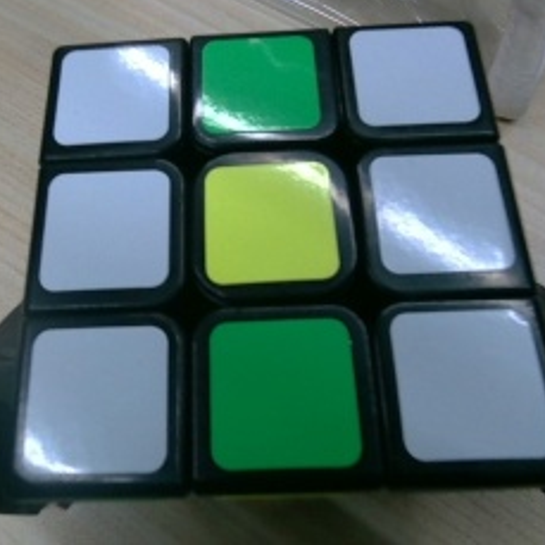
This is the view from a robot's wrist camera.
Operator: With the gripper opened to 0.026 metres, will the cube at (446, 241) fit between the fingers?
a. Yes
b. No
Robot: a. Yes
